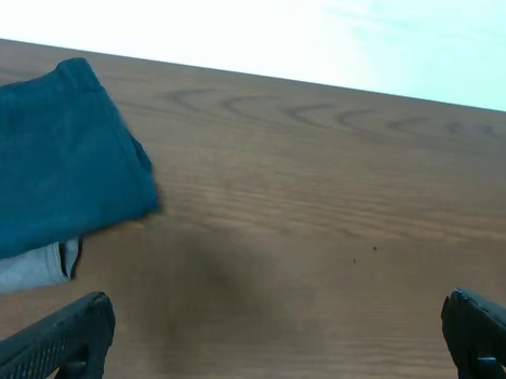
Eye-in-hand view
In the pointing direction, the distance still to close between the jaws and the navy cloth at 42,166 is 25.6 cm.
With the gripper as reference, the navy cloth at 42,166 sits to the left.
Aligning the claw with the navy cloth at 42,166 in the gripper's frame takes 24.1 cm left and 6.7 cm down.
